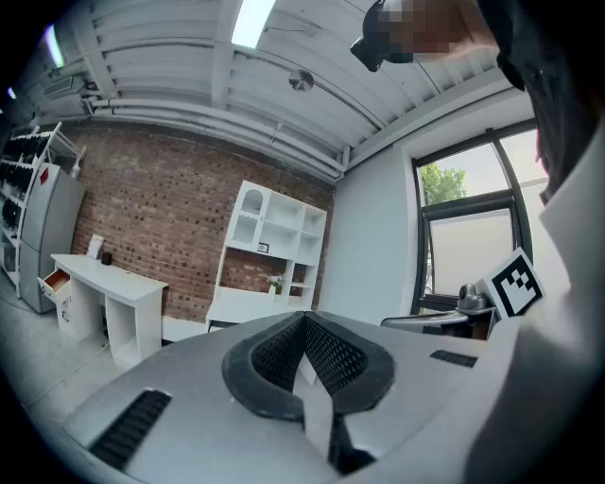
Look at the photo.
Could you tell me how far apart the surface at column 388, row 257 and the surface at column 383, row 255 really are?
Answer:
about 0.06 metres
hey which is further back, the surface at column 406, row 261 or the surface at column 267, row 200
Answer:
the surface at column 267, row 200
How far off is the surface at column 343, row 117 from the surface at column 406, row 261?
Answer:
about 1.70 metres
